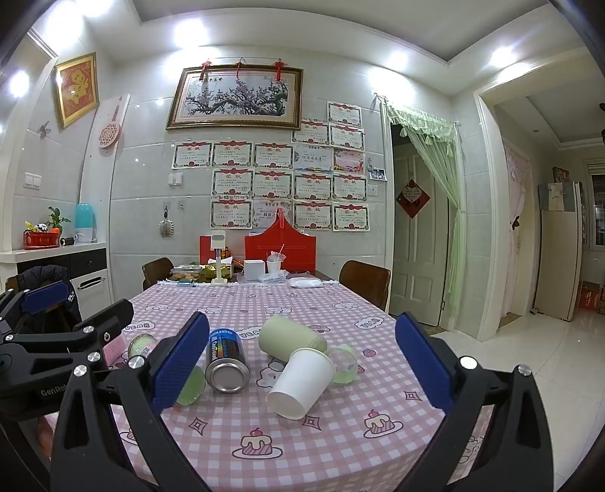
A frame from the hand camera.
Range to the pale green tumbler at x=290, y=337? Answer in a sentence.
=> Relative to the camera, the pale green tumbler at x=290, y=337 sits at a depth of 0.37 metres.
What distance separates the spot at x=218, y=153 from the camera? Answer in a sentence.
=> The spot at x=218, y=153 has a depth from the camera of 1.41 metres.
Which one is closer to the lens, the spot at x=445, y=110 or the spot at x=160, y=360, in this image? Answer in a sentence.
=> Of the spot at x=445, y=110 and the spot at x=160, y=360, the one in front from the camera's view is the spot at x=160, y=360.
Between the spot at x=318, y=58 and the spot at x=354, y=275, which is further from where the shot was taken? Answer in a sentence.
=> Between the spot at x=354, y=275 and the spot at x=318, y=58, the object deeper in the scene is the spot at x=318, y=58.
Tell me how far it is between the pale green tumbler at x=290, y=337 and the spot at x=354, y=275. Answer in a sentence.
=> The distance separating the pale green tumbler at x=290, y=337 and the spot at x=354, y=275 is roughly 0.85 metres.
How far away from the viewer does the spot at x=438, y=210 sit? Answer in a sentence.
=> The depth at the spot at x=438, y=210 is 2.05 metres.
